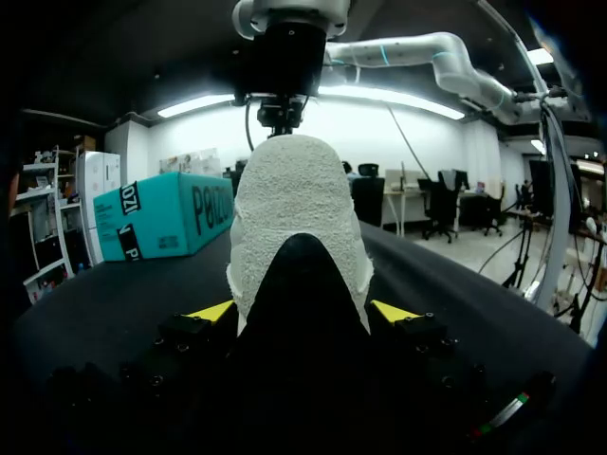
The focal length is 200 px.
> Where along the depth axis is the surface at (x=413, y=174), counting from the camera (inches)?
around 123.4 inches
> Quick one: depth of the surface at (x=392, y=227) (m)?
around 3.356 meters
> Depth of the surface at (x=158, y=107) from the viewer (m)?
around 2.176 meters
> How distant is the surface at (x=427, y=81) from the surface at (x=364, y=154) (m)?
around 2.130 meters
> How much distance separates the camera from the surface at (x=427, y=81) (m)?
around 2.443 meters
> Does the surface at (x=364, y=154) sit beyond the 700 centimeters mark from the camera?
no
